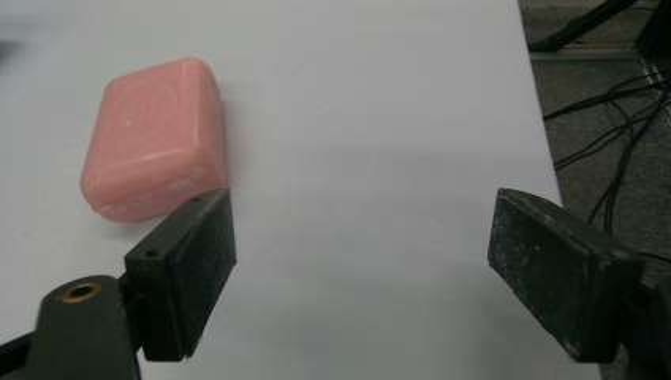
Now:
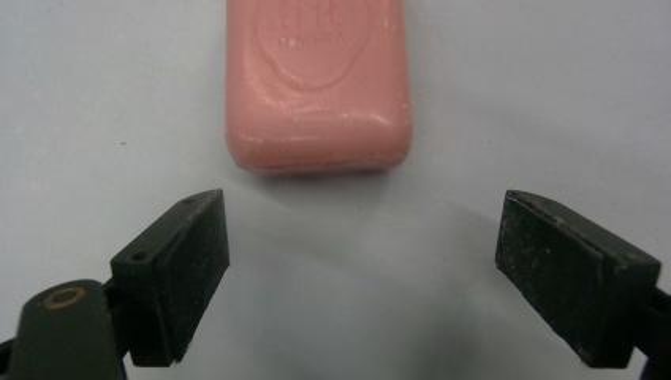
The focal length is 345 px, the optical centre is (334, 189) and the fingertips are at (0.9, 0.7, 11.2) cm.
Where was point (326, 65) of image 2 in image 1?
[148, 130]
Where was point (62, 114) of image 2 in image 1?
out of view
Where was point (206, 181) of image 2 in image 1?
[83, 243]
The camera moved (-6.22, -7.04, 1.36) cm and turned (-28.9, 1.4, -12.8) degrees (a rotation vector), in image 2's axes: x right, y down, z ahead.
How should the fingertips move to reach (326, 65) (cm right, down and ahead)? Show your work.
In image 1: (148, 130)
Lens distortion: small
With the camera's turn undone = (148, 130) rotated by (28.9, -1.4, 12.8) degrees = (124, -150)
Parallax in y = -150 - 65 = -215 px
Pixels from centre = -150 - 189 = -339 px
Depth = (focal length * move down - pixels from centre * move ahead) / parallax = (345 * (-7.04) - (-339) * 1.36) / (-215) = (-2428.8 - (-461.04)) / (-215) = -1967.76 / (-215) = 9.2 cm
Right of the camera = (x - centre x) * depth / focal length = (326 - 334) * 9.2 / 345 = -0.2 cm
Down from the camera = (y - centre y) * depth / focal length = (65 - 189) * 9.2 / 345 = -3.3 cm
Offset = (right, down, depth) - fingertips = (-0.2, -3.3, 9.2) - (0.9, 0.7, 11.2) = (-1.1, -4.0, -2.0) cm
Between the fingers? no
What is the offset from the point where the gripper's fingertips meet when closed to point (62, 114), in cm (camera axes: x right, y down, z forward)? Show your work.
In image 1: out of view, so can't triangulate
Estimated depth: about 12.6 cm
Right of the camera: about -10.1 cm
Down from the camera: about -2.8 cm
Offset = (right, down, depth) - fingertips = (-10.1, -2.8, 12.6) - (0.9, 0.7, 11.2) = (-11.0, -3.5, 1.4) cm
Between the fingers? no
